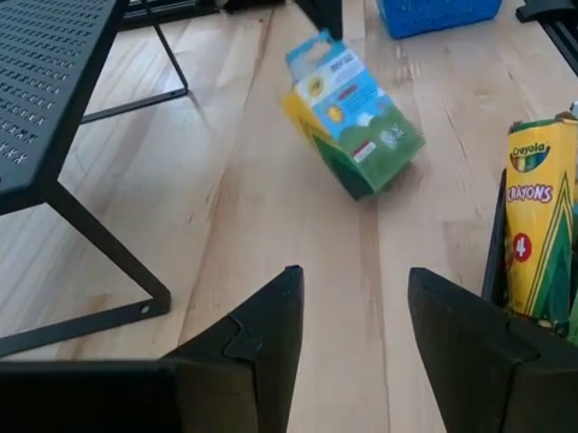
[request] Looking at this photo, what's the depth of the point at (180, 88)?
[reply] 0.507 metres.
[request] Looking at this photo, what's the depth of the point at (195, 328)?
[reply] 0.273 metres.
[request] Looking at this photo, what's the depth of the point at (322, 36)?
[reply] 0.290 metres.
